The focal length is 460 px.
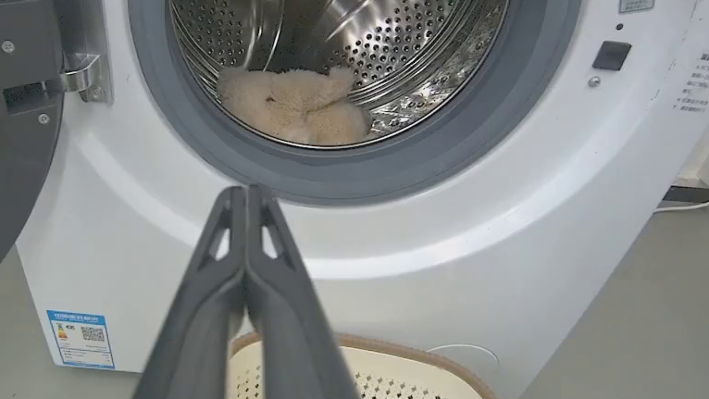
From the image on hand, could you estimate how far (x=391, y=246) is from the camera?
1.580ft

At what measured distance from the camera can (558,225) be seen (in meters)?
0.46

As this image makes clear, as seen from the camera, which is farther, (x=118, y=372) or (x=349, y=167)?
(x=118, y=372)

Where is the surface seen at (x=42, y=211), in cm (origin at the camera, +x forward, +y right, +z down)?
(38.2, -29.7, 1.4)

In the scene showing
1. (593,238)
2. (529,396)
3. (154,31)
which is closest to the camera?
(154,31)

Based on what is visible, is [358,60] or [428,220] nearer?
[428,220]

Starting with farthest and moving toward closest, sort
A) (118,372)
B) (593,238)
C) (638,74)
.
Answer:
(118,372)
(593,238)
(638,74)

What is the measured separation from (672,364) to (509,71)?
0.65m

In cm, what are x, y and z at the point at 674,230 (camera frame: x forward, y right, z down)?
(111.7, 67.8, 6.3)

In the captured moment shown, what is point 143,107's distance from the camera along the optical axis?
359 mm

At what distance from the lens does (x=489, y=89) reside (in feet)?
1.40

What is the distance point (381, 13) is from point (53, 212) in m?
0.55

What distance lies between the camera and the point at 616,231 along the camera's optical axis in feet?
1.57

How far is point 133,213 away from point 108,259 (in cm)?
7.2

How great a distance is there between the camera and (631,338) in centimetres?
83.5

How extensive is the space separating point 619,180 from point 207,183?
366 mm

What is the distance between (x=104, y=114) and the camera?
1.166ft

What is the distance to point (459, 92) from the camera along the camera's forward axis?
460mm

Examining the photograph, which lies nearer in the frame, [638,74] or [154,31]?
[154,31]

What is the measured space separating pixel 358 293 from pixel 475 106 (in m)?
0.22

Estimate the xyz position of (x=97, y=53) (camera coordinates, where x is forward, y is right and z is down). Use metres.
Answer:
(0.320, -0.203, -0.116)

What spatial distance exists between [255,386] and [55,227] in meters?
0.28

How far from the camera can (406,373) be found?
0.54 meters
